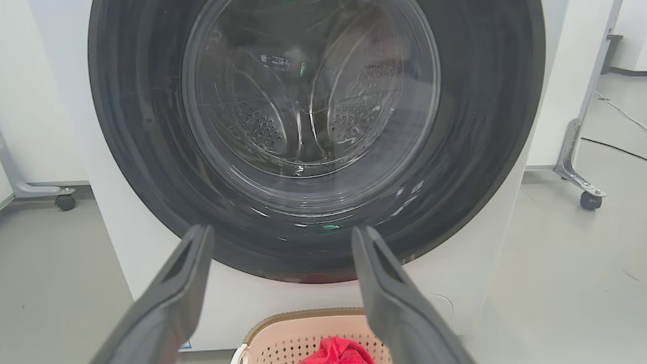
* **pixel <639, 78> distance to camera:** 2730 millimeters
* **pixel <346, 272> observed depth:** 466 millimeters
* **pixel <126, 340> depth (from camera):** 61 millimeters
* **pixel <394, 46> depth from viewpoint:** 400 millimeters
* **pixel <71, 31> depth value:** 349 millimeters
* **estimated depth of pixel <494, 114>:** 393 millimeters
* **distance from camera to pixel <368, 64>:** 419 millimeters
